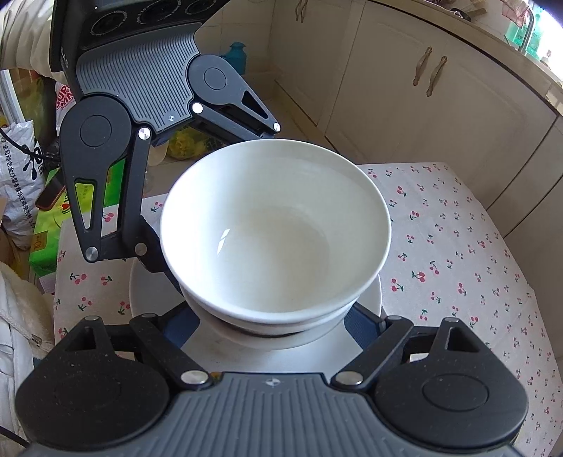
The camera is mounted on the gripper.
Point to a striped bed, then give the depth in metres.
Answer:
This image doesn't seem to have a striped bed in it.
closest to cam between the spot at x=424, y=202 and the teal bottle located at x=236, y=52?
Answer:
The spot at x=424, y=202.
